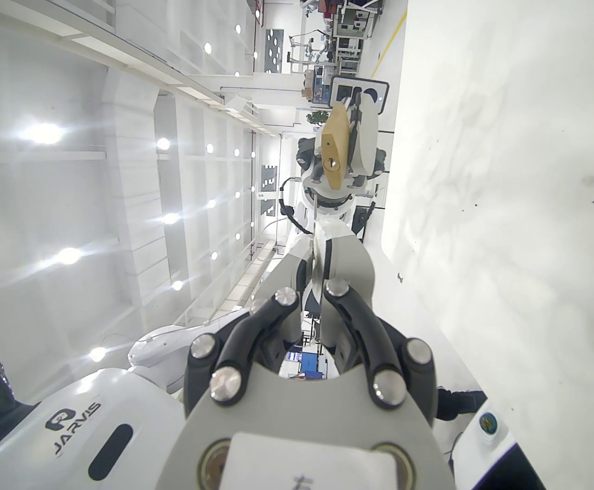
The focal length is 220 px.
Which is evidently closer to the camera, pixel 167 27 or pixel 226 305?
pixel 167 27

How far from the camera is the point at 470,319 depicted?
24.3cm

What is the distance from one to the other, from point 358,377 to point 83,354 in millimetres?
4616

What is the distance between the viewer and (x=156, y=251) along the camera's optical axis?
13.677 feet

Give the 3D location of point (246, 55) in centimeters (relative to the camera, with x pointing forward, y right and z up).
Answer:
(618.4, -154.8, 504.5)

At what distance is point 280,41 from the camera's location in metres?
6.12

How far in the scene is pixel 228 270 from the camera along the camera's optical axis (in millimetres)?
6440

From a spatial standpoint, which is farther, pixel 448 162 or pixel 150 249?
pixel 150 249

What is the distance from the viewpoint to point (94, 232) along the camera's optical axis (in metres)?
3.25

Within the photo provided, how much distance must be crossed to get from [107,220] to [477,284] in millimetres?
4663

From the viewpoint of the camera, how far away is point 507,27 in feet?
0.67

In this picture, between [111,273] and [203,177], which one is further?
[203,177]

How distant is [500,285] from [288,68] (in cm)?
733.5

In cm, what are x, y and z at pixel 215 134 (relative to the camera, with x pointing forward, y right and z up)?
(565.8, -218.5, 252.3)

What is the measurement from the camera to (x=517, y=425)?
160 mm

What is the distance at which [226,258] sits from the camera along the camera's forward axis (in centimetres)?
636.6

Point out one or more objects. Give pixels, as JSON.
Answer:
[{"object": "keyhole", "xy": [332, 164]}, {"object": "key", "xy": [315, 223]}]

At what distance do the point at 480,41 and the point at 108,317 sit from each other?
16.383 ft
